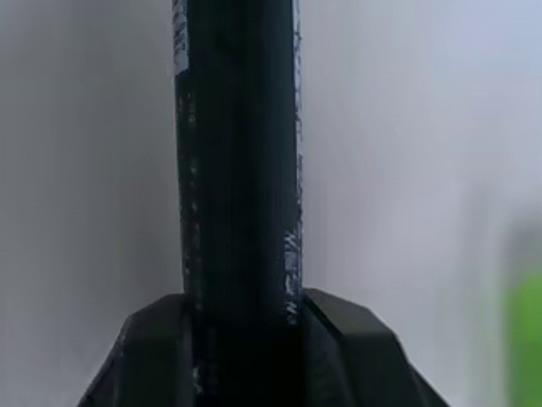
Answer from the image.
**From the camera, how far is the spot at pixel (244, 177)? Answer in centimetres. Roughly is fine. Tell me briefly.**
Close to 8 centimeters.

**From the camera, how far is the spot at pixel (364, 331)? Answer in centimetres. Roughly is fine. Tell me briefly.**
Close to 8 centimeters.

**From the camera, how far is the spot at pixel (237, 105)? Answer in centimetres. Roughly is fine. Tell me briefly.**
Close to 8 centimeters.

**From the camera, how far is the spot at pixel (356, 406)? Answer in centimetres. Roughly is fine. Tell me briefly.**
Close to 7 centimeters.

**From the camera, how far is the spot at pixel (271, 257)? Answer in centimetres. Roughly is fine. Tell me briefly.**
Close to 9 centimeters.

**From the camera, how far is the spot at pixel (244, 241)? Answer in centimetres. Roughly is fine. Tell me briefly.**
Close to 8 centimeters.

**Measure the spot at pixel (364, 331) to the spot at pixel (244, 241), straight line. Answer in centimetres. Roughly is fine. Tell me briefly.**
I'd say 2 centimeters.

**Distance of the spot at pixel (296, 85) from the lens? Answer in centimetres. Roughly is fine. Tell me briefly.**
Maybe 9 centimeters.

